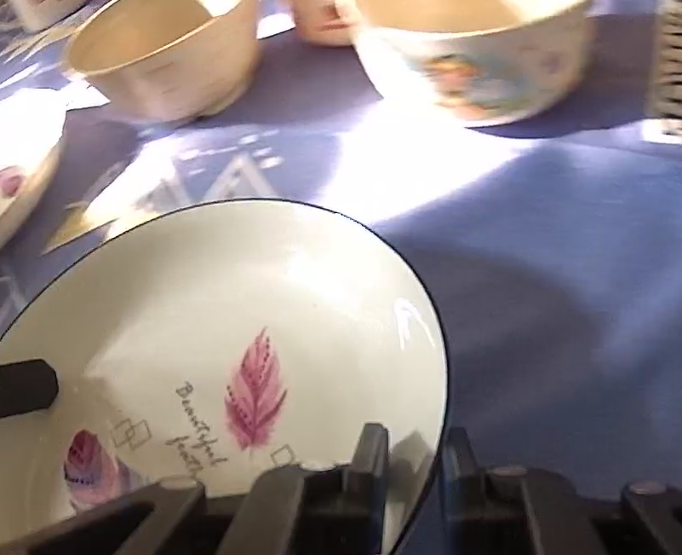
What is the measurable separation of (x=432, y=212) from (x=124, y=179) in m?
0.19

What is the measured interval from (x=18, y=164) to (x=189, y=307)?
283 millimetres

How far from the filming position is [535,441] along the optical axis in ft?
0.62

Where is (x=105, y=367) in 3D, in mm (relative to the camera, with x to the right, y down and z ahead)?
(-81, 30, 203)

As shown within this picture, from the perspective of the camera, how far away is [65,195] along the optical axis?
360 mm

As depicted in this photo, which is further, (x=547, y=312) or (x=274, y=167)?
(x=274, y=167)

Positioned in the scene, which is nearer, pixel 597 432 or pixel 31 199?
pixel 597 432

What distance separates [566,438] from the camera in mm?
186

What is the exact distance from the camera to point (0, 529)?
16.7 cm

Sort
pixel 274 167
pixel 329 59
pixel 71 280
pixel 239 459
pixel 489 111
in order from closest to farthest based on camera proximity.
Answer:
pixel 239 459, pixel 71 280, pixel 489 111, pixel 274 167, pixel 329 59

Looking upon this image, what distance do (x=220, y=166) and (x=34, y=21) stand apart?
1.403ft

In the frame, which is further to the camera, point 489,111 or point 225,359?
point 489,111

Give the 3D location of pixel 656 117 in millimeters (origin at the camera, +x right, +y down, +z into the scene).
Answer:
(145, -76, 262)

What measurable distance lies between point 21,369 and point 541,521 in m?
0.17

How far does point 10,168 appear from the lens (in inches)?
15.85

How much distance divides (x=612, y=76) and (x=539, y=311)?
152 millimetres

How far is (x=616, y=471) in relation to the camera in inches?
6.89

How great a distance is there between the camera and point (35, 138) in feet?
1.35

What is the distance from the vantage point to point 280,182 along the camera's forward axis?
30.6 cm

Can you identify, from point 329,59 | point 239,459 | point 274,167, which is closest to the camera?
point 239,459

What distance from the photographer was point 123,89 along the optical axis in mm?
316

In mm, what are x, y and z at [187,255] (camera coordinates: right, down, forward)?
(-51, -7, 206)
